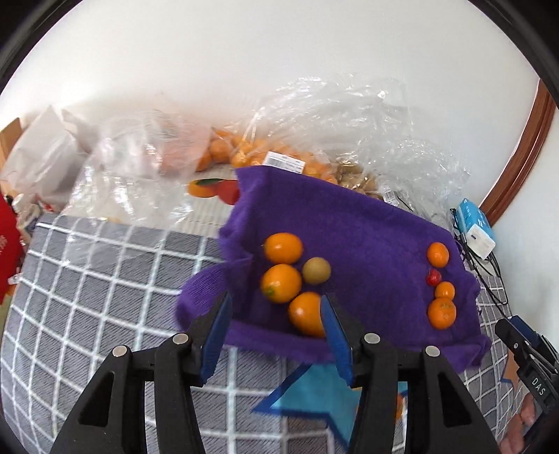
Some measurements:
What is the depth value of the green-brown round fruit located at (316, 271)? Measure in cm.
19.5
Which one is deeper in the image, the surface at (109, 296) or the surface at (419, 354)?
surface at (109, 296)
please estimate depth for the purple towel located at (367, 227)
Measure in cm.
28.0
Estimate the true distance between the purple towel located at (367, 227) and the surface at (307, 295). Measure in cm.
16.3
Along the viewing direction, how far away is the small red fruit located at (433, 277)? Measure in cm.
23.1
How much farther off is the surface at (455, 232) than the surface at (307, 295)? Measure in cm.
18.1
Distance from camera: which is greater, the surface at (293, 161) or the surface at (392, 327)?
surface at (293, 161)
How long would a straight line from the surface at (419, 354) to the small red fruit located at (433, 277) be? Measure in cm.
22.7
